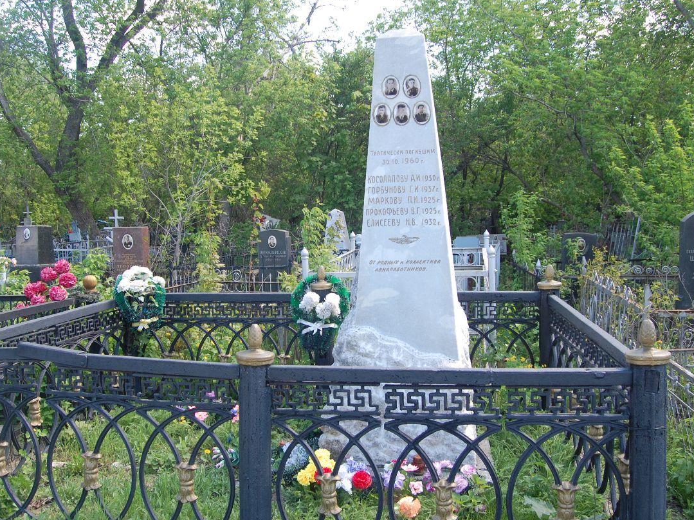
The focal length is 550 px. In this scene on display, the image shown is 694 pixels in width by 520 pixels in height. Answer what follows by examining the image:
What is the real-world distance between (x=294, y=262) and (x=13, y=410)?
7418 mm

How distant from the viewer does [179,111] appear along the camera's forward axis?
1343 centimetres

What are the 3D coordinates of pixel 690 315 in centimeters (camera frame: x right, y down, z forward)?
(382, 62, 619)

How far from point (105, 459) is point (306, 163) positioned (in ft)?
52.0

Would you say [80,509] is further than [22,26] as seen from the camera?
No

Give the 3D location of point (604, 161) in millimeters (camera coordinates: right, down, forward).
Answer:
(7014, -2686, 15100)

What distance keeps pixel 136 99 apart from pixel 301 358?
11344 millimetres

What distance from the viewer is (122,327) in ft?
16.7

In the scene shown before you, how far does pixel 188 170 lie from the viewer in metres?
13.9

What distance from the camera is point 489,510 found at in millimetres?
3304

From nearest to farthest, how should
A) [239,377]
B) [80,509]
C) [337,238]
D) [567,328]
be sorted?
[239,377]
[80,509]
[567,328]
[337,238]

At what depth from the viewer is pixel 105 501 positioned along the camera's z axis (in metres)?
3.37

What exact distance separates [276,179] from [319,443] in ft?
57.8

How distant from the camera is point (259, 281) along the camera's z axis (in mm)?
10033

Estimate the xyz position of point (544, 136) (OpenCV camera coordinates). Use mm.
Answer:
(6137, -3844, 17169)

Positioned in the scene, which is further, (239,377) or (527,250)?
(527,250)

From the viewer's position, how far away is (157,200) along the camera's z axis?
17.7 m

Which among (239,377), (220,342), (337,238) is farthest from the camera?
(337,238)

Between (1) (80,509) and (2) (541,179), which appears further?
(2) (541,179)

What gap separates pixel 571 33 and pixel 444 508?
1633 cm

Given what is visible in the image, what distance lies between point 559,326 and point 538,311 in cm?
52

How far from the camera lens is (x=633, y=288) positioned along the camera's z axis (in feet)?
30.0

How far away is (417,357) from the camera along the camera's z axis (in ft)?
13.4
